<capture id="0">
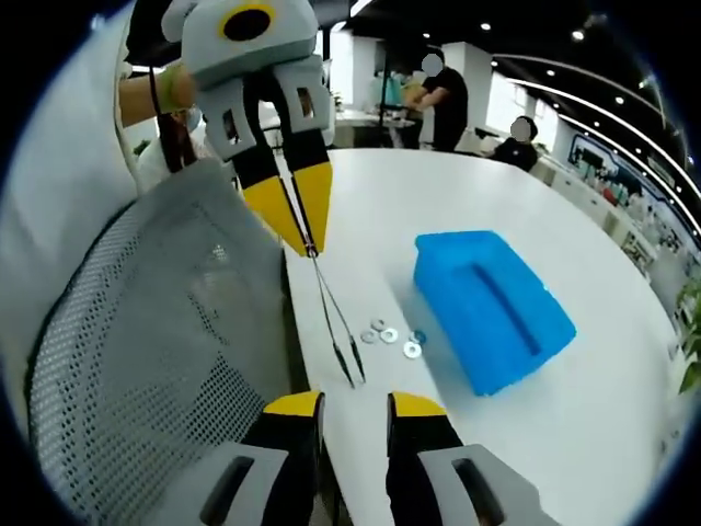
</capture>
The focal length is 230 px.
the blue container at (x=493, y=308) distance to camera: 22.7 centimetres
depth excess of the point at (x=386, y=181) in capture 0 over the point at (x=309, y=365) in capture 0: 30.0 centimetres
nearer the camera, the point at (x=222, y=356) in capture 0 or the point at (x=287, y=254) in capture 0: The point at (x=222, y=356) in capture 0
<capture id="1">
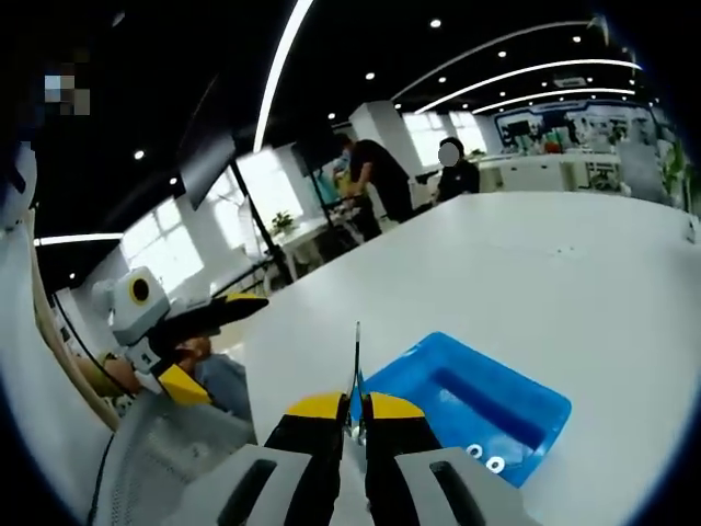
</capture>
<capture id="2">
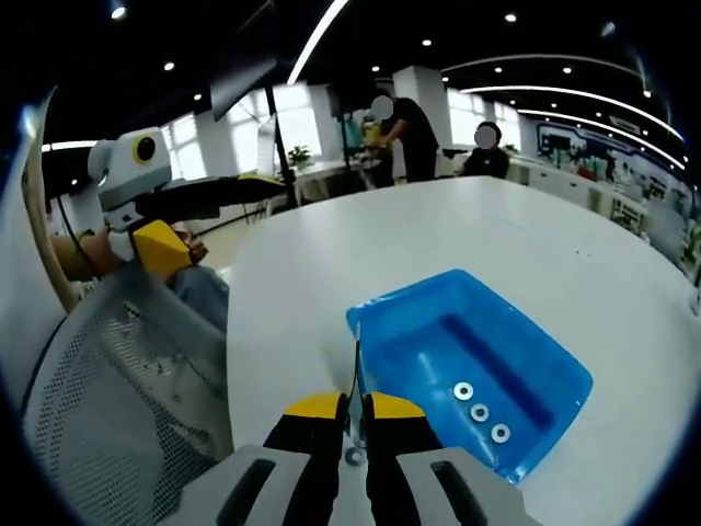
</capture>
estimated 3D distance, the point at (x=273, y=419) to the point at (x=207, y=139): 431.0 centimetres
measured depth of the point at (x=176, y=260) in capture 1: 320.1 centimetres
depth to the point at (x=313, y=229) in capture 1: 205.3 centimetres
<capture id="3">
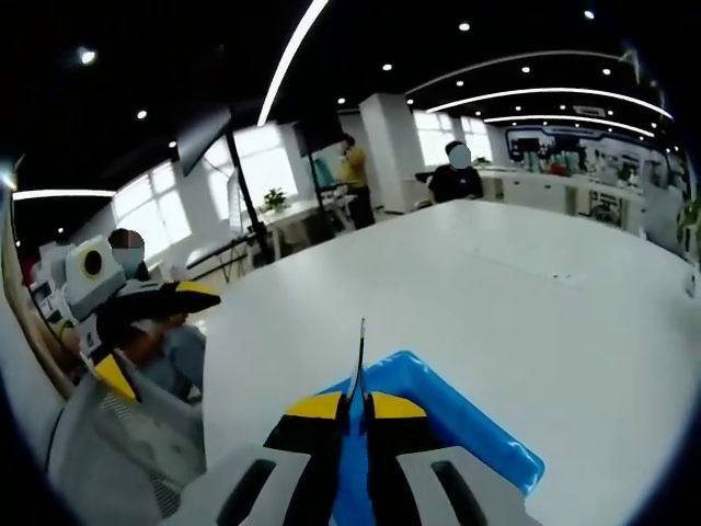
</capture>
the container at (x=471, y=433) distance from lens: 13.1 centimetres
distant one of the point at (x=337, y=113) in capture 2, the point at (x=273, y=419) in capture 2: The point at (x=337, y=113) in capture 2
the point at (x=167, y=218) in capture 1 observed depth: 298.8 centimetres
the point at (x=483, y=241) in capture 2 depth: 36.8 centimetres
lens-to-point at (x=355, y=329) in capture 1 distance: 39.7 centimetres
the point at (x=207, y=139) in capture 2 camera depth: 276.7 centimetres
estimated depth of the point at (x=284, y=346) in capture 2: 22.8 centimetres
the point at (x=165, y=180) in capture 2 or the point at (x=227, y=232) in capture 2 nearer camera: The point at (x=165, y=180) in capture 2
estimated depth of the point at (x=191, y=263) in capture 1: 333.6 centimetres
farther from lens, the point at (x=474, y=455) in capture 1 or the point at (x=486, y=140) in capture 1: The point at (x=486, y=140) in capture 1
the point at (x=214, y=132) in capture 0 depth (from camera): 9.0 centimetres
